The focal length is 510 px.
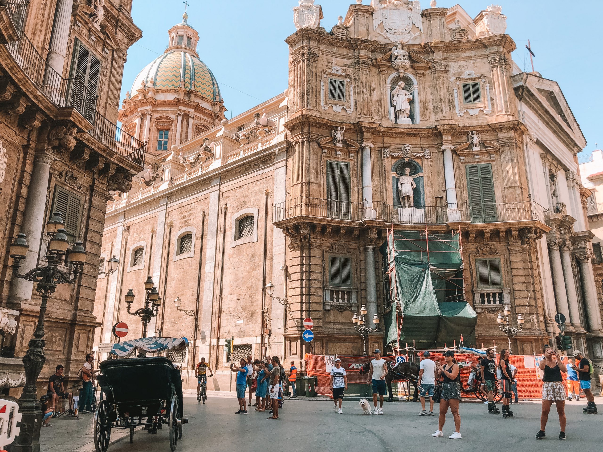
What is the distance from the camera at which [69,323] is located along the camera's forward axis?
13.9 metres

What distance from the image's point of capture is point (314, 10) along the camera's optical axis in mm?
25844

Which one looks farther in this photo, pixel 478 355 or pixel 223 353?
pixel 223 353

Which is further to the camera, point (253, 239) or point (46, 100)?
point (253, 239)

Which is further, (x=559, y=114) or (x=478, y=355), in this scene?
(x=559, y=114)

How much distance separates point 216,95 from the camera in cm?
5262

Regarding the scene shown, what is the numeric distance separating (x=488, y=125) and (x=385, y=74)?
5665mm

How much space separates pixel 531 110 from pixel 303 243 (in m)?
15.3

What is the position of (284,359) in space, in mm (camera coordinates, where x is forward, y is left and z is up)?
(21438, 701, -5644)

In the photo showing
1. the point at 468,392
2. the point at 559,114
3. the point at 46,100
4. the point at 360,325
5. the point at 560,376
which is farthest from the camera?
the point at 559,114

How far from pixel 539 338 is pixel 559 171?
44.8 feet

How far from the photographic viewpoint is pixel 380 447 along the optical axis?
7.65 meters

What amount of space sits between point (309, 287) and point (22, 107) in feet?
43.3

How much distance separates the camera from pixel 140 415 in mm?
8406

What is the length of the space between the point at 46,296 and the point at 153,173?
33.2 m

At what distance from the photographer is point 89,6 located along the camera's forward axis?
15.9m

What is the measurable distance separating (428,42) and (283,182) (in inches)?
409

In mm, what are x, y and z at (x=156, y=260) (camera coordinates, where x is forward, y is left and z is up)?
(30766, 8799, -2062)

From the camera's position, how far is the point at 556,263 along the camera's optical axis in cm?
2619

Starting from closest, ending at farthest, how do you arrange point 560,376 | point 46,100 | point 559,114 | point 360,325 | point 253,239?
point 560,376, point 46,100, point 360,325, point 253,239, point 559,114

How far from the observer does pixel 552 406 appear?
1445cm

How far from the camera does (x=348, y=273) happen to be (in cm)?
2258

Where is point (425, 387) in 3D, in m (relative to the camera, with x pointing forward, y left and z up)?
(12.53, -3.07, -3.98)
